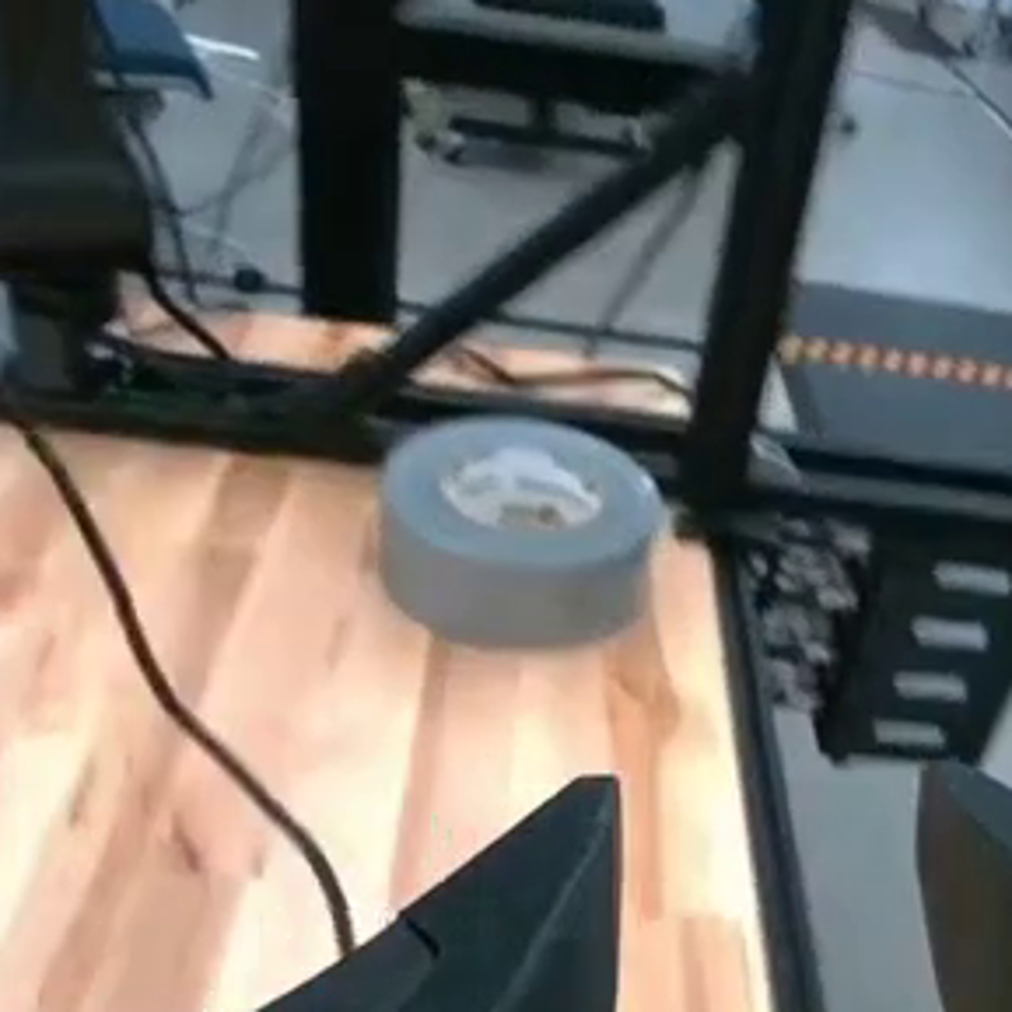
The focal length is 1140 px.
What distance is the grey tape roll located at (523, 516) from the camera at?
Approx. 0.550 metres.
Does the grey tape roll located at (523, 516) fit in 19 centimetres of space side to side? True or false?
True.
